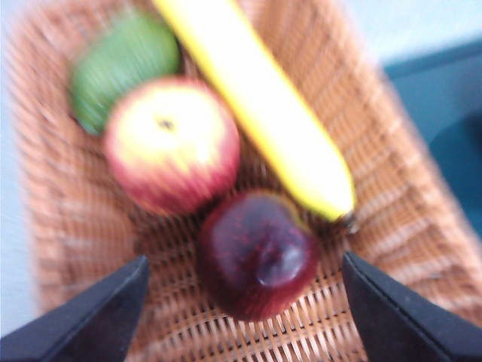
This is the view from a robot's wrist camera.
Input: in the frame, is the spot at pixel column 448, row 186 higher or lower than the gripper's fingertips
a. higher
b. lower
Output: a.
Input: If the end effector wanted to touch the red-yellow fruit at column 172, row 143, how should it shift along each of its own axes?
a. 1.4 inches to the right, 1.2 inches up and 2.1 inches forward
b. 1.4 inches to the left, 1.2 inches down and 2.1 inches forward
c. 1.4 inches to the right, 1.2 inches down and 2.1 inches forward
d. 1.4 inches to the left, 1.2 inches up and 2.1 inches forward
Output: d.
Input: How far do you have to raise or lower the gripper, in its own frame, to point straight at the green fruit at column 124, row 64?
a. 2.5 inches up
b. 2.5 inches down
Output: a.
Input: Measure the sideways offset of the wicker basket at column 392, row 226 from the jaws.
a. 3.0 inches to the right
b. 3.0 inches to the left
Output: a.
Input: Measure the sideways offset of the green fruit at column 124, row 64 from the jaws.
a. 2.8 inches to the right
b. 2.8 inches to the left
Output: b.
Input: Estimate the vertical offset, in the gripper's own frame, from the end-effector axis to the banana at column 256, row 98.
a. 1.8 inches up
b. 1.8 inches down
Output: a.
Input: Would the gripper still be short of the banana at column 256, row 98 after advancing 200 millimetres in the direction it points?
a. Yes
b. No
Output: b.
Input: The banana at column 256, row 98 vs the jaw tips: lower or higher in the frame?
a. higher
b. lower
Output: a.
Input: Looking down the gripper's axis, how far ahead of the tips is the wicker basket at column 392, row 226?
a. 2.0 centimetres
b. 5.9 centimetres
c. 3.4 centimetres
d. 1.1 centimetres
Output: b.
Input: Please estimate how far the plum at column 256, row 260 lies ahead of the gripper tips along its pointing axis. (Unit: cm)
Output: 2.3 centimetres
